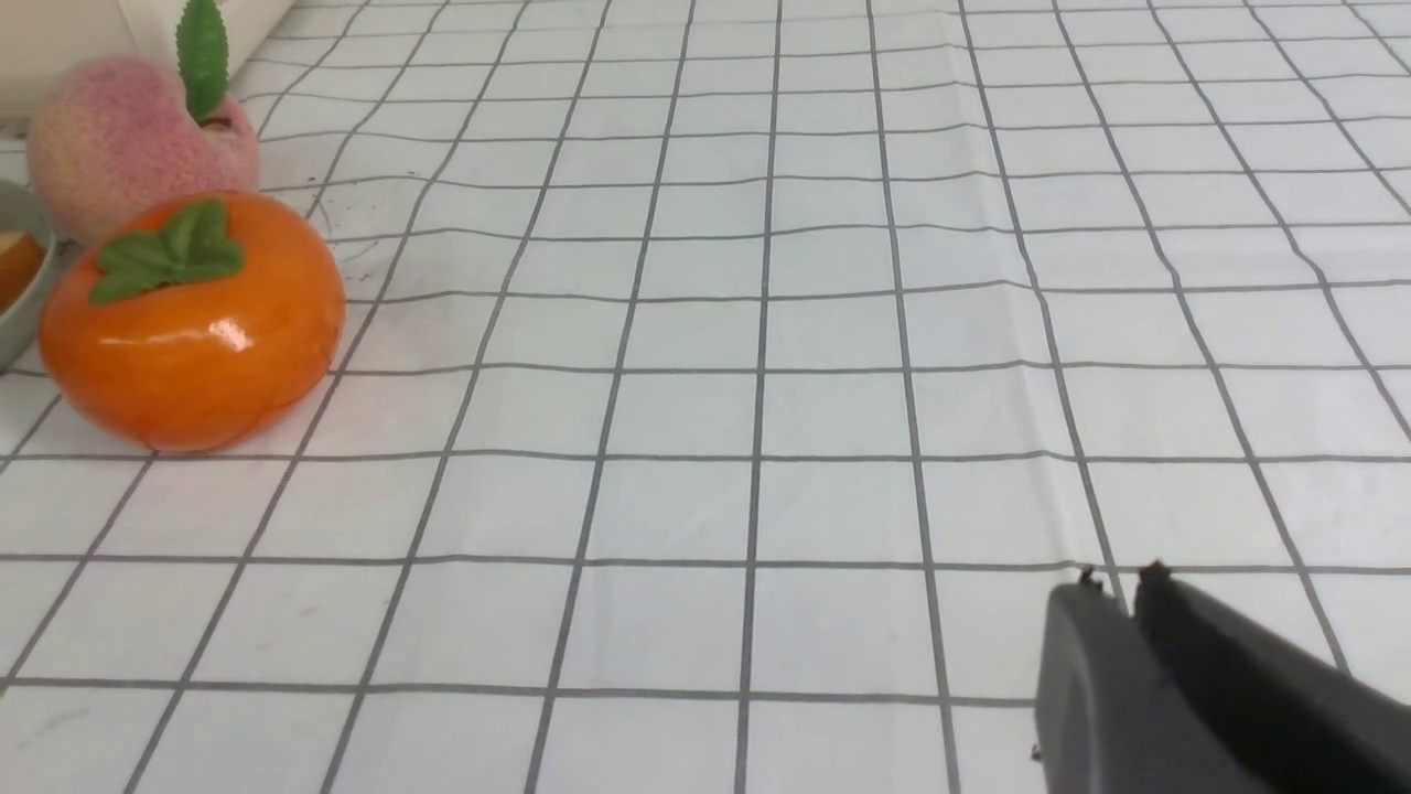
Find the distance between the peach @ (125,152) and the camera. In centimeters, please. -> It's 34.9 centimeters away.
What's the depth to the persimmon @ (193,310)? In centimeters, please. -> 28.2 centimeters or so.
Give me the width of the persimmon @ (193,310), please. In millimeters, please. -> Probably around 85 millimeters.
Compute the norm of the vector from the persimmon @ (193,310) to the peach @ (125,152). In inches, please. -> It's about 4.3 inches.
